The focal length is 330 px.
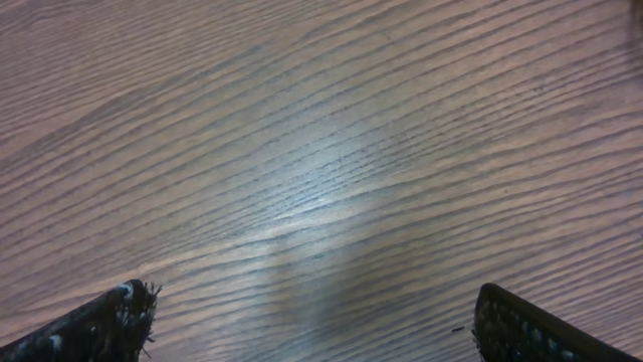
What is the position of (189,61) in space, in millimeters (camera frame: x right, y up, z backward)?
(-92, 84, -232)

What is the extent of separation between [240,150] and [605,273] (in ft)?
0.782

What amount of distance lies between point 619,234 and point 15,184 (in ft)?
1.301

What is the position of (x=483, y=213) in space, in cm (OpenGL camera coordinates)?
(10.3, -2.2, -20.3)

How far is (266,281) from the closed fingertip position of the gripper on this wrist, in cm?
11.8

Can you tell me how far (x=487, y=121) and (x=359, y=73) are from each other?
90mm

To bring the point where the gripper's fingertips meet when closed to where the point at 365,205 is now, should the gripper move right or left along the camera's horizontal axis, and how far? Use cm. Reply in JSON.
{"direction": "right", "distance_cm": 3.0}

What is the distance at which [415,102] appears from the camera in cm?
21.7

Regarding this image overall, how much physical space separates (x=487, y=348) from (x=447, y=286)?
116mm

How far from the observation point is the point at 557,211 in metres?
0.201

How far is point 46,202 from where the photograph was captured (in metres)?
0.221

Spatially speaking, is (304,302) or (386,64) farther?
(386,64)

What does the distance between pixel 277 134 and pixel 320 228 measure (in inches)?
2.72

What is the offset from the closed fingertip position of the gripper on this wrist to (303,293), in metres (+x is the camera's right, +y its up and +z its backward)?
(-0.009, -0.036, -0.108)

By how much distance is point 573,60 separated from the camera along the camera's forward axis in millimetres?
215

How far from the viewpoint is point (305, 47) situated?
0.747 feet

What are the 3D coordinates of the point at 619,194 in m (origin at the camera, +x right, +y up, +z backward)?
(0.187, -0.010, -0.200)

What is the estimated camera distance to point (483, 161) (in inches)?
8.20

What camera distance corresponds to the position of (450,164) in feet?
0.687

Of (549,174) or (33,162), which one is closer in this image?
(549,174)

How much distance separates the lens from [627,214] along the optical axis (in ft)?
0.651

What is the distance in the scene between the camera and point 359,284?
0.661 feet

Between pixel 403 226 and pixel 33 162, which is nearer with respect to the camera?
pixel 403 226

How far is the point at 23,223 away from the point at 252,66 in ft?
0.622

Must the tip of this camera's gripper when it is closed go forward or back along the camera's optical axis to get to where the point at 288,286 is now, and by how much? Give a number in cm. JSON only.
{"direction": "forward", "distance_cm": 10.9}
